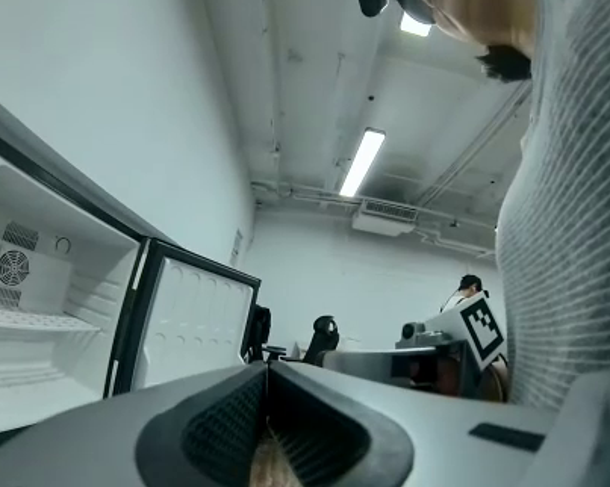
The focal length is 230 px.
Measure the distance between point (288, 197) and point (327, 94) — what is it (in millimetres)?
1995

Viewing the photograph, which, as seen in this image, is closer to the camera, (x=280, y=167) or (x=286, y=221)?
(x=280, y=167)

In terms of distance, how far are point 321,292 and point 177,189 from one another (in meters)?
3.038

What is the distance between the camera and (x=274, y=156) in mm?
2735

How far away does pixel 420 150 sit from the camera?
114.82 inches

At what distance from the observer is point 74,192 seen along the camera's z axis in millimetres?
267

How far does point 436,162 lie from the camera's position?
306.9 cm

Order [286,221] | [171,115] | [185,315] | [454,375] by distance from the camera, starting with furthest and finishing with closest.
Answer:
1. [286,221]
2. [171,115]
3. [185,315]
4. [454,375]

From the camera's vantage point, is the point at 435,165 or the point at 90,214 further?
the point at 435,165

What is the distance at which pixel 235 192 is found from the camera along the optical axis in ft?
9.759

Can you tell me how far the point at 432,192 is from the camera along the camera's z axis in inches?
141.95

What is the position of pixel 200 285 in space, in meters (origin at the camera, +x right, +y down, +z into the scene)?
(-0.293, 0.119, 0.592)

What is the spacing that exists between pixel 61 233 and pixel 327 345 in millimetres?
1860

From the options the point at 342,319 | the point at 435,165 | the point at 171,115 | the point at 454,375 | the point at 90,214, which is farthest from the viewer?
the point at 342,319

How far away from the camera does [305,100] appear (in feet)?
7.754

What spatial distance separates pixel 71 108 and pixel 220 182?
6.104ft

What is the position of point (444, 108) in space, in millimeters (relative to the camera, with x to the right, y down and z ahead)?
(1600, -1489, 2225)

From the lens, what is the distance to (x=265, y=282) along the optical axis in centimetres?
399.4

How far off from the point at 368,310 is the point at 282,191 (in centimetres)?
256.7

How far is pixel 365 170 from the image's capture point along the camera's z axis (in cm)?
258.3

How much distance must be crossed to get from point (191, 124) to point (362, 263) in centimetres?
353.9

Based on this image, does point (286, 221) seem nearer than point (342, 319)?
No

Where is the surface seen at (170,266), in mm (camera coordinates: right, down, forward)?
(-337, 60, 509)
